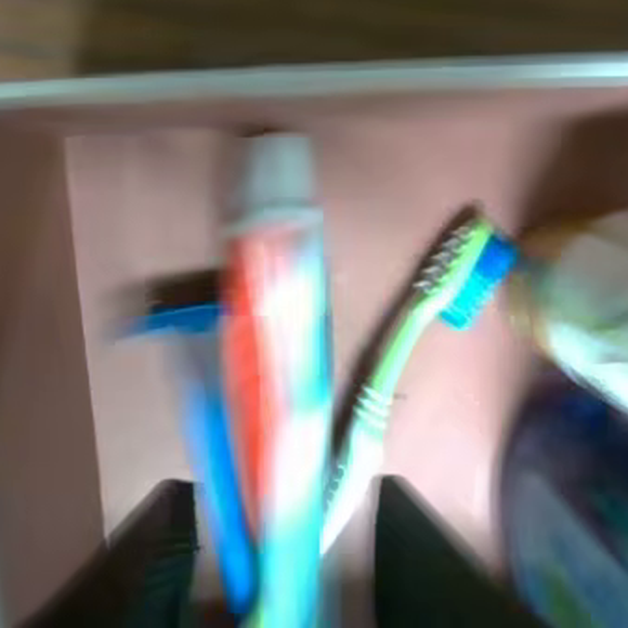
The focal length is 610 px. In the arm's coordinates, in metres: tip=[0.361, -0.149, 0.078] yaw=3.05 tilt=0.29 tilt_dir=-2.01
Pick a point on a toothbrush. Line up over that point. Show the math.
Toothbrush: at (472, 259)
Spot straight below the gripper: (235, 356)
Error right in the picture ≈ 0.068 m
Error up in the picture ≈ 0.030 m
Picture right, in the arm's axes = (cos(yaw), sin(yaw)) = (cos(3.05), sin(3.05)) = (-0.996, 0.091)
Picture up, in the arm's axes = (-sin(yaw), cos(yaw)) = (-0.091, -0.996)
Move = error right × picture right + error up × picture up = 0.068 × (-0.996, 0.091) + 0.030 × (-0.091, -0.996) = (-0.070, -0.024) m
New position = tip + move = (0.361, -0.149) + (-0.070, -0.024) = (0.291, -0.173) m
Distance to move = √((-0.070)² + (-0.024)²) = 0.074 m
Lined up to begin with (within 0.02 m)? 0.074 ≥ 0.02, so no
